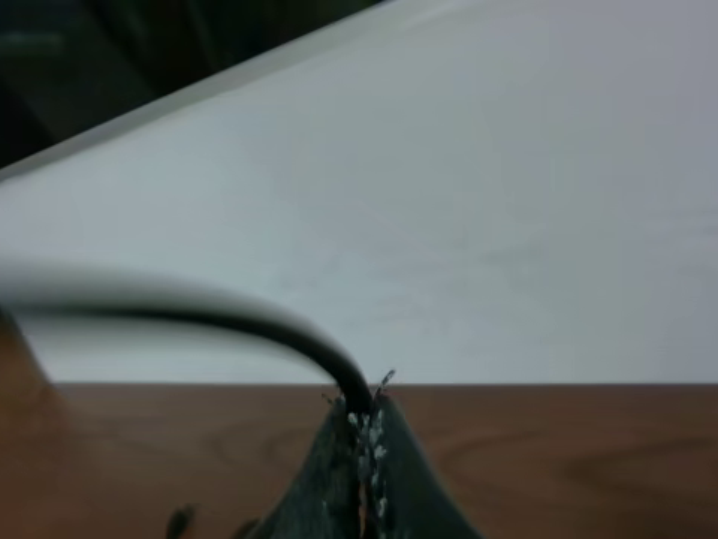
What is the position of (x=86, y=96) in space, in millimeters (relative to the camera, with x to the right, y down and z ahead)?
(-504, -319, 881)

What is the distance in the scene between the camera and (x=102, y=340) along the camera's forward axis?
772mm

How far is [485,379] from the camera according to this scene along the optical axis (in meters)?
0.501

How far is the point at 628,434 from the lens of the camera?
39.7 centimetres

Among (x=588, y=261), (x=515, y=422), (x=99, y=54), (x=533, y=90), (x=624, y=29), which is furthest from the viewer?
(x=99, y=54)

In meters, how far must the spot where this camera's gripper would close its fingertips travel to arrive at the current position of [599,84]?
0.355

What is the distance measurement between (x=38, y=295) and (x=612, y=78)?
86.1 centimetres

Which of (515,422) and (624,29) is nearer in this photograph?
(624,29)

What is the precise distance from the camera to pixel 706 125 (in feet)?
1.105

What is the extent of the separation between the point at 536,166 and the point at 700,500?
26.4 centimetres

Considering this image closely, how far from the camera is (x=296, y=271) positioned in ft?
1.777

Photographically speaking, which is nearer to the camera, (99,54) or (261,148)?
(261,148)

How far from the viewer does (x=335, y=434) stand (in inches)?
3.26

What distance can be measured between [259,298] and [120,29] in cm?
88.5

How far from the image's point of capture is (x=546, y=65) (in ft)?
1.181

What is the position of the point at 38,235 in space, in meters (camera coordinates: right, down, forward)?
(-0.483, -0.051, 0.719)

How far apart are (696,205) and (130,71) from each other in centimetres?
113.9

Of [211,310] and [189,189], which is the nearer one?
[189,189]

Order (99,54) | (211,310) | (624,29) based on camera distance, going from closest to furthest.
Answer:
1. (624,29)
2. (211,310)
3. (99,54)

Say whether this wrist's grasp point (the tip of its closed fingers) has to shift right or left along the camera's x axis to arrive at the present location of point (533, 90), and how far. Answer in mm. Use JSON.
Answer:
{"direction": "right", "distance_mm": 135}

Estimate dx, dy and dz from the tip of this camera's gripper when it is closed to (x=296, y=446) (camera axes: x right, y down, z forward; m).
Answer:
(-0.065, 0.154, 0.421)

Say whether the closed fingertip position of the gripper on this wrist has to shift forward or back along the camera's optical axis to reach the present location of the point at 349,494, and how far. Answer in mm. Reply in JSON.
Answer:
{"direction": "back", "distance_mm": 26}

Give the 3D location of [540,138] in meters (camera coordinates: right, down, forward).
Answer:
(0.143, -0.103, 0.383)

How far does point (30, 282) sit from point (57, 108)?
30.2 cm

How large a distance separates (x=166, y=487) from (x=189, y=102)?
413 millimetres

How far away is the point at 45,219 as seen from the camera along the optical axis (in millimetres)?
695

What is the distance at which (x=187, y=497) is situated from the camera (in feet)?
1.623
